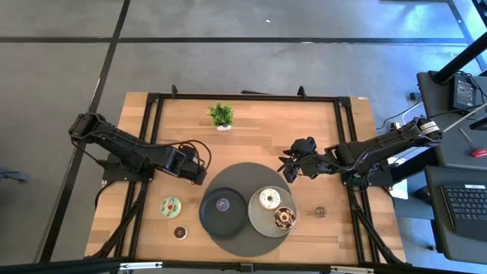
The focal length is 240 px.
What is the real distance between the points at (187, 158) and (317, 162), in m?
0.451
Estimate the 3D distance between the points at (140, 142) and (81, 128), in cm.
16.7
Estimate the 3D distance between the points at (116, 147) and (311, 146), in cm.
67.0
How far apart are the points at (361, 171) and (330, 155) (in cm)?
27.3
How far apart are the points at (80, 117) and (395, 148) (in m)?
0.983
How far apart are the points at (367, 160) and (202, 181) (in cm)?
61.0
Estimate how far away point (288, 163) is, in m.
0.824
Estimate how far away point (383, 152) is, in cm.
83.6
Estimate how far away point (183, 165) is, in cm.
77.1
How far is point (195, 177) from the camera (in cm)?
76.9
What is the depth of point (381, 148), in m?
0.684
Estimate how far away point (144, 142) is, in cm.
71.4
